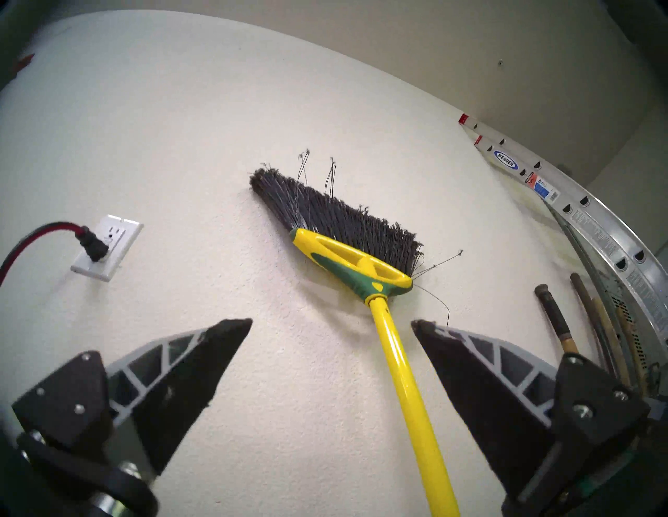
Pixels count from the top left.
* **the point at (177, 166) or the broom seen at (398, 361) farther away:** the point at (177, 166)
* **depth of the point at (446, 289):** 55.9 cm
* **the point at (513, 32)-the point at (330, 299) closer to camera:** the point at (330, 299)
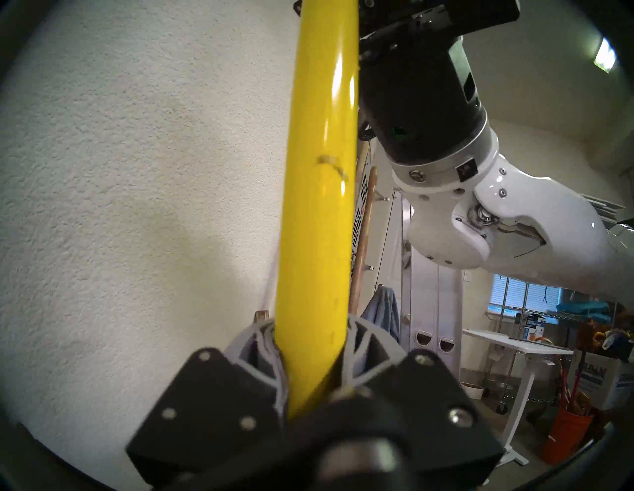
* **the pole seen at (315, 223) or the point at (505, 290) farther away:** the point at (505, 290)
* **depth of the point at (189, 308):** 27.1 cm
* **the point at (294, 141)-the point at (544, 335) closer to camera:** the point at (294, 141)
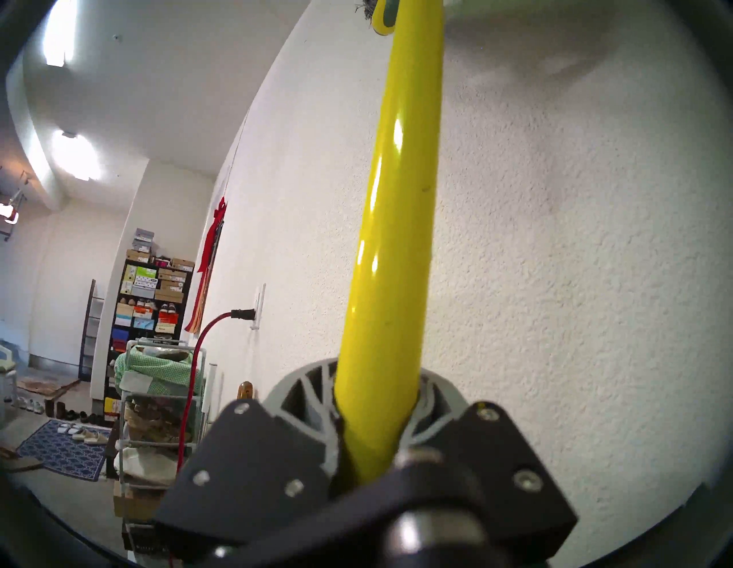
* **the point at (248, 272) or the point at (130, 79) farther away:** the point at (130, 79)
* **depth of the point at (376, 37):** 51.5 cm
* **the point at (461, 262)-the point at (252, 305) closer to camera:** the point at (461, 262)
